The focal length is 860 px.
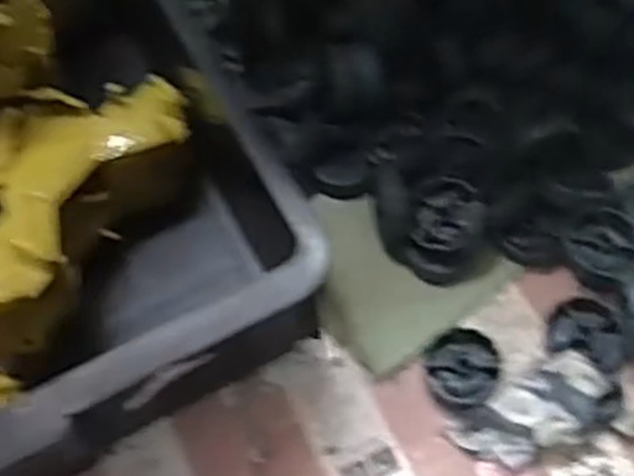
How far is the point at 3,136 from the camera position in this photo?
0.448m

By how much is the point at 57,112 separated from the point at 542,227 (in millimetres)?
264

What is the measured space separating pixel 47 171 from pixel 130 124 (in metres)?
0.051

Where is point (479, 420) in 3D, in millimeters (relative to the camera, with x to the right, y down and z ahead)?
(78, 88, 410)

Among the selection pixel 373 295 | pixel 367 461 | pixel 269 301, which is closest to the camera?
pixel 269 301

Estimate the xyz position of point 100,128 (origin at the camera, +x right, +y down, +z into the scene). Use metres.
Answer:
(-0.111, -0.056, 0.441)

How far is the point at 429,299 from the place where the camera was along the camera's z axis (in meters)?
0.451

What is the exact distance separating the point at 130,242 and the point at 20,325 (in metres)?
0.089

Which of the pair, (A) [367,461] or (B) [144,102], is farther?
(B) [144,102]

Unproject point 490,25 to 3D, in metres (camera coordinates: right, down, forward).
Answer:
(0.099, -0.121, 0.486)

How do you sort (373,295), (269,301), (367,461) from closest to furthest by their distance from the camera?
1. (269,301)
2. (367,461)
3. (373,295)

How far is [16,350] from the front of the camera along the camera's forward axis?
38.8cm

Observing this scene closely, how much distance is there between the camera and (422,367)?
0.427 meters

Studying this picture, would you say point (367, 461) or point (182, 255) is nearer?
point (367, 461)

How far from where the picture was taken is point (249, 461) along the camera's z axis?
41.3cm

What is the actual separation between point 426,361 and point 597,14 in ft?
0.723

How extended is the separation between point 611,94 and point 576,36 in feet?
0.131

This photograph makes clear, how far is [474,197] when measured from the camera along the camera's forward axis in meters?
0.439

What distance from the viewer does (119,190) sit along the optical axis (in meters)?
0.454

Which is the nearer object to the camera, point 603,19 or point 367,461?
point 367,461

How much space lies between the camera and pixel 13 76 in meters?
0.451

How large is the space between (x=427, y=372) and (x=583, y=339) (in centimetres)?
7.9

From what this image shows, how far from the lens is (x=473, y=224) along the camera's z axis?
0.432m
